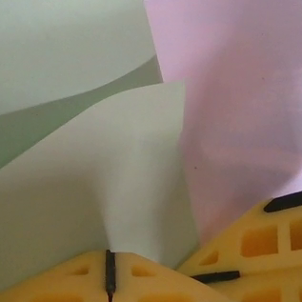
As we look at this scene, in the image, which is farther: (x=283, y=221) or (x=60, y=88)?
(x=283, y=221)

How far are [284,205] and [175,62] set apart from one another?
5.2 cm

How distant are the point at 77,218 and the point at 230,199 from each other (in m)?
0.06

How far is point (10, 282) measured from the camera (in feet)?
0.26

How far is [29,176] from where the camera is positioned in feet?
0.26

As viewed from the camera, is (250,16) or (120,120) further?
(250,16)

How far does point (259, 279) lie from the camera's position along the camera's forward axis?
99 millimetres

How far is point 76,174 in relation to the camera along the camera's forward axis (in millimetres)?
89

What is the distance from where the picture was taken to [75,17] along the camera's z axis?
8.4 centimetres

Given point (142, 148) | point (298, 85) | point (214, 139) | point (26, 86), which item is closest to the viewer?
point (26, 86)

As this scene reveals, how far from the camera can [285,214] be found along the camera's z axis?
112mm

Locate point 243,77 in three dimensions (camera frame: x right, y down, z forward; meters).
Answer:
(0.031, -0.025, 0.132)

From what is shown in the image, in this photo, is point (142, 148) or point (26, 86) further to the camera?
point (142, 148)

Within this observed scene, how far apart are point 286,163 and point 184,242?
6.4 centimetres

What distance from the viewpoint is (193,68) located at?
0.374ft

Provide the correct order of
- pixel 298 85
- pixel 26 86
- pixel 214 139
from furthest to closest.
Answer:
pixel 298 85, pixel 214 139, pixel 26 86

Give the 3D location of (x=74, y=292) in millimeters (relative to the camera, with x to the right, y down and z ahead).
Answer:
(-14, 27, 71)

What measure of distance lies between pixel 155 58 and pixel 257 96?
0.171ft

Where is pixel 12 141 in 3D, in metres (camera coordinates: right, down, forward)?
(-0.029, -0.002, 0.076)

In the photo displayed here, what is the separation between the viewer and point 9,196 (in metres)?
0.08

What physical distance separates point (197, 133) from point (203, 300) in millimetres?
58

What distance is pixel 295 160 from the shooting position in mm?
163

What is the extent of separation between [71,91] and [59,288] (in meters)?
0.04
